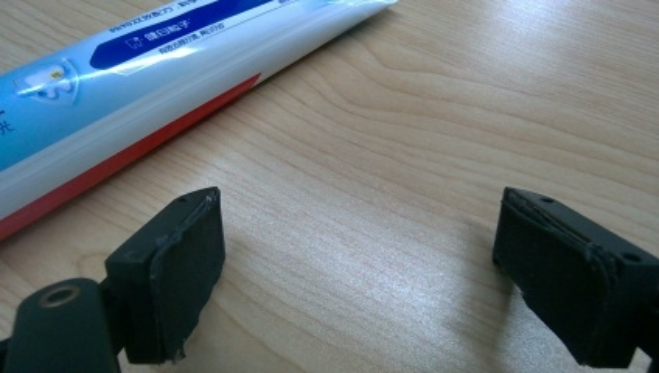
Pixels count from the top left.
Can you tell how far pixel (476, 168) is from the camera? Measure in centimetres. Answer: 11.7cm
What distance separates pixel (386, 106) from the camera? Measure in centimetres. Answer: 13.1cm
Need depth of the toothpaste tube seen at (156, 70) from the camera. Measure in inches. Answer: 4.1in
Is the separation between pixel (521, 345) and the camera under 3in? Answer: no
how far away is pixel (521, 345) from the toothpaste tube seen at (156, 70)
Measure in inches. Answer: 5.2in
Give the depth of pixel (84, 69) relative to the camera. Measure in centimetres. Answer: 9.6cm
